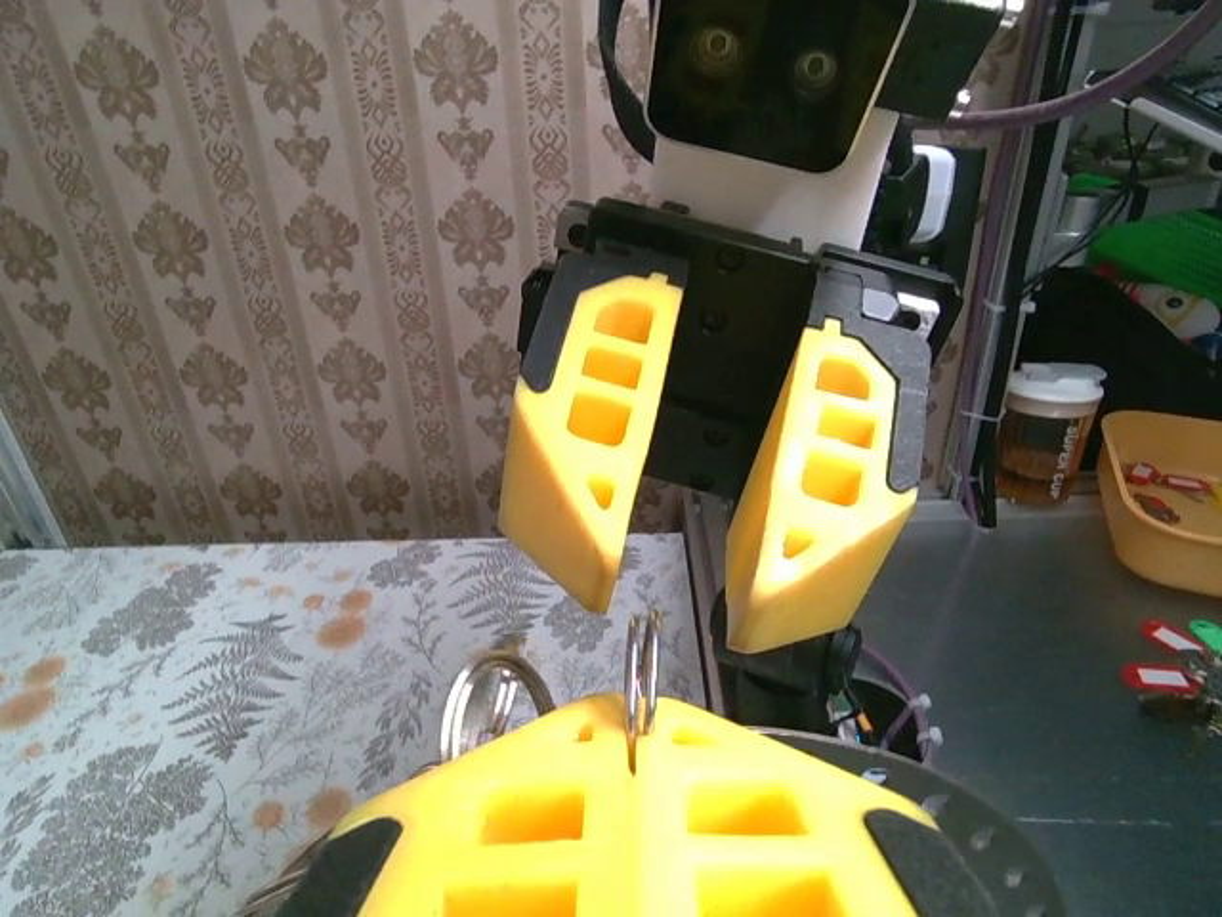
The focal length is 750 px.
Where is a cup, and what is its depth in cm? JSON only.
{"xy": [1054, 400], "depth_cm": 71.3}
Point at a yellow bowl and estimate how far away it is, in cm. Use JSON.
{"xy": [1165, 526], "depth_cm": 61.8}
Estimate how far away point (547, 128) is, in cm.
62.5
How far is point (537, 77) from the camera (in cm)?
60.6
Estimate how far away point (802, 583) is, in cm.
11.9
